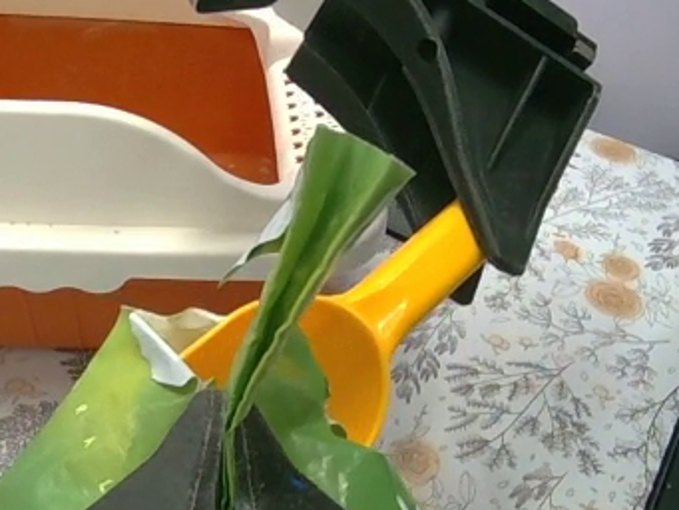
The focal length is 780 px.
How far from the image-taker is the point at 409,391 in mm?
474

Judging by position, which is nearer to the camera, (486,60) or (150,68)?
(486,60)

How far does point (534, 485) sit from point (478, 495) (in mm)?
34

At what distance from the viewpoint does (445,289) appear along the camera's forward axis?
10.37 inches

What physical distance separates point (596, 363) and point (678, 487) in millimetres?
94

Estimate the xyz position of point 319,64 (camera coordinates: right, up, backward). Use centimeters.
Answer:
(-0.9, 7.5, -31.8)

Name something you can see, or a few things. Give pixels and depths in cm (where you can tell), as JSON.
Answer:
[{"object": "yellow-orange scoop", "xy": [369, 345], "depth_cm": 24.2}, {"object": "green bag", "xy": [82, 433]}]

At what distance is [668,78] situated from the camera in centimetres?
77.2

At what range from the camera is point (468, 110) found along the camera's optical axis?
28.5 cm

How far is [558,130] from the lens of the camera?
296 mm

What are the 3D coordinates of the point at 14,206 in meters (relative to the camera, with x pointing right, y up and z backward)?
(-0.156, 0.024, -0.363)

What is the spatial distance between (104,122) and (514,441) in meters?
0.287

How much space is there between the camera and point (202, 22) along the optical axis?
56.5cm

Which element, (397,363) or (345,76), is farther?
(397,363)

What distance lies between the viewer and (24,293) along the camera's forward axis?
39.0cm

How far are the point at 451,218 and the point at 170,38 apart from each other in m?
0.365

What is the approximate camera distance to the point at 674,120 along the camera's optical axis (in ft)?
2.586

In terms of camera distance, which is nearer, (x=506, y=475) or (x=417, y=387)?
(x=506, y=475)
